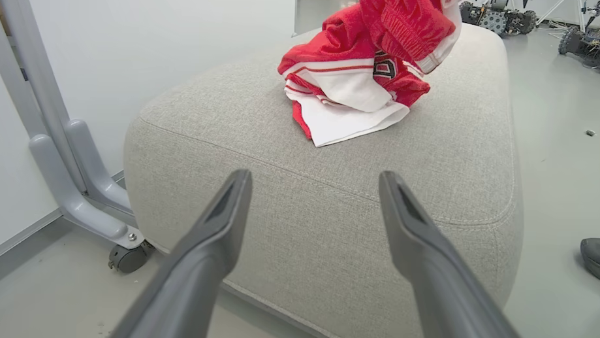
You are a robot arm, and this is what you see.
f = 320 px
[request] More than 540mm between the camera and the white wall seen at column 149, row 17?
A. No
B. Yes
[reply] B.
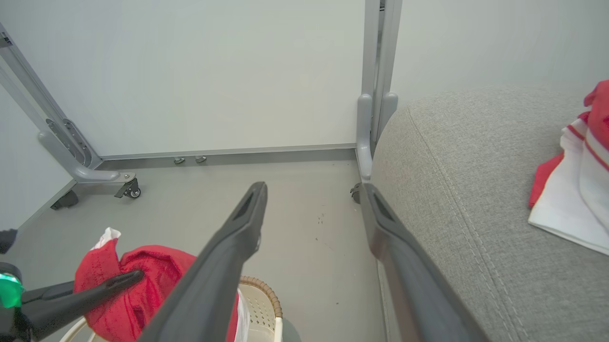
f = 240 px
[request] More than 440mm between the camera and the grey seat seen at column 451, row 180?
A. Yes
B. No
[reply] B.
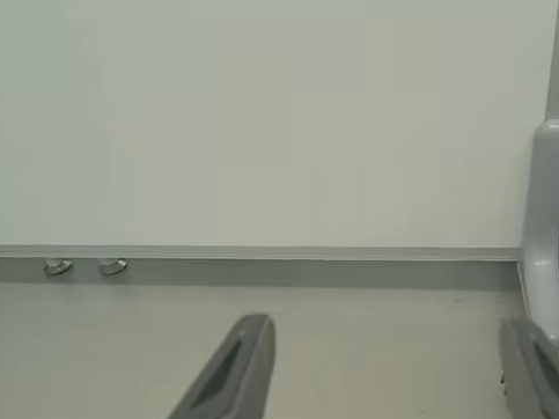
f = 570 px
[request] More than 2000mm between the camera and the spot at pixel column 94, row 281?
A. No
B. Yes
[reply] A.
